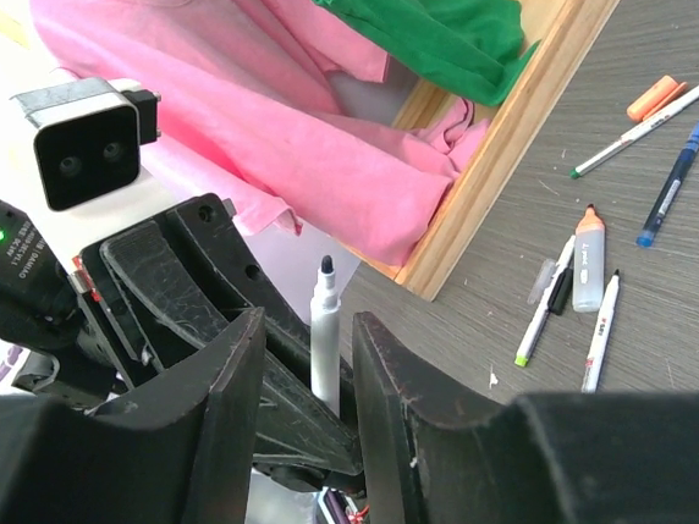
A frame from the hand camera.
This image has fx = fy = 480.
**If the picture were rotated 270 degrees clockwise, would the white pen at [534, 330] appear below or above the small blue pen cap at [645, 240]?
(A) above (B) below**
(B)

**If the image were flipped only top to bottom, which side of the small blue pen cap at [645, 240] would the white pen at [534, 330] be on, right or left?
(A) right (B) left**
(B)

